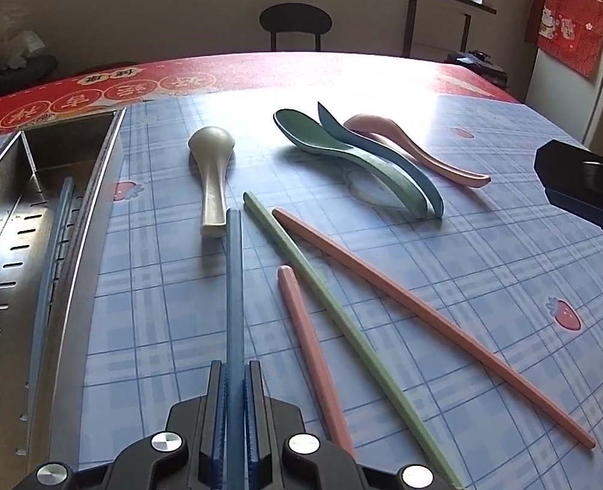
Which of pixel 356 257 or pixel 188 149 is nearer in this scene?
pixel 356 257

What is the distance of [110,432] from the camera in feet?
0.372

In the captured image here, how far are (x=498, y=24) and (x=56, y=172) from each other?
2.013 metres

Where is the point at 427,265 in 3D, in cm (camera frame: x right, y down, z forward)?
(7.3, 1.1, 20.5)

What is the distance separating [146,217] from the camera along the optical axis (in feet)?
0.693

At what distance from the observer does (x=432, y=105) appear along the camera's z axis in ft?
1.436

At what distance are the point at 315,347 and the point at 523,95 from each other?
7.603ft

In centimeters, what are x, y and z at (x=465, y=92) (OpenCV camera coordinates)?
(27.8, -24.9, 53.4)

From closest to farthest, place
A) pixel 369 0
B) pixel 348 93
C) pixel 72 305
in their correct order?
pixel 72 305 < pixel 348 93 < pixel 369 0

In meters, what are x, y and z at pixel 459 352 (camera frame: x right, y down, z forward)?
(0.078, 0.049, 0.162)

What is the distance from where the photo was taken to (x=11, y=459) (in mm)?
93

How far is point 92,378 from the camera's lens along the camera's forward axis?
0.129 meters

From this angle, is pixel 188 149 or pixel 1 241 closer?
pixel 1 241

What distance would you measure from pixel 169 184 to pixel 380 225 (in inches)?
5.58

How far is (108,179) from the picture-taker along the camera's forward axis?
0.672 ft

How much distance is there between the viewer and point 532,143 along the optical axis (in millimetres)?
411

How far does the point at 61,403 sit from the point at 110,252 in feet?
0.360

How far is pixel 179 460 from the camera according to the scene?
2.63 inches

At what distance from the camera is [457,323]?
17.5 cm

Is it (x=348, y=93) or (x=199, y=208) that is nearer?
(x=199, y=208)

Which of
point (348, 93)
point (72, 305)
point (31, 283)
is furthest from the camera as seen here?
point (348, 93)

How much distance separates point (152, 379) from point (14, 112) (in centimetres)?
45.1

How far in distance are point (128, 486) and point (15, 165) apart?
0.262 meters
